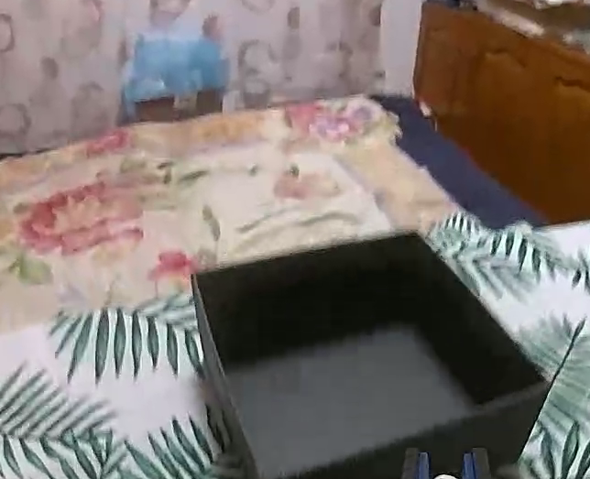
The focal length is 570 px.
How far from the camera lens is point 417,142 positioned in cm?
134.6

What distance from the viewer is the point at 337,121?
4.695 feet

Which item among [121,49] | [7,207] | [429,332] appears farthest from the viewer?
[121,49]

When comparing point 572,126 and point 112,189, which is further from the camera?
point 572,126

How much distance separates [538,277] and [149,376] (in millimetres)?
266

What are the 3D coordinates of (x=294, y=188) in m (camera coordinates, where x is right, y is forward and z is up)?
(-0.003, 1.132, 0.102)

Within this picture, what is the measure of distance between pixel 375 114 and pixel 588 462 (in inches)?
51.33

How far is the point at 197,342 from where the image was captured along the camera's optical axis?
0.32 meters

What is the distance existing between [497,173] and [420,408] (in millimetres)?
1764

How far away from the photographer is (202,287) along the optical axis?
0.28 m

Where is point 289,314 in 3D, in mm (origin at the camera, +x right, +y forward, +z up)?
(-3, 303, -40)

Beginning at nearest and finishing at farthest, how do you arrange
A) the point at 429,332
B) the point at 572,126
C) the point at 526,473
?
1. the point at 526,473
2. the point at 429,332
3. the point at 572,126

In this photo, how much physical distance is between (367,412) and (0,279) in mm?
829

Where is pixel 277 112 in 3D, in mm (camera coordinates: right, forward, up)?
(-57, 1476, 336)

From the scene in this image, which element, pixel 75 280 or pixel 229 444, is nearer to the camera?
pixel 229 444

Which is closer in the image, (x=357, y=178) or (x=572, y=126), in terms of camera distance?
(x=357, y=178)

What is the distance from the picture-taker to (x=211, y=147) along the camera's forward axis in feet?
4.28

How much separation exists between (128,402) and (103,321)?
0.231 ft

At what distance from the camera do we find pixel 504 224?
1.01 m

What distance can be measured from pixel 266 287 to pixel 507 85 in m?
1.71

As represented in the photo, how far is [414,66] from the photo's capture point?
229.2 cm

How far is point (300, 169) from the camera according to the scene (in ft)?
3.95

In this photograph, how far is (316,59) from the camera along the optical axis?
2.12 meters
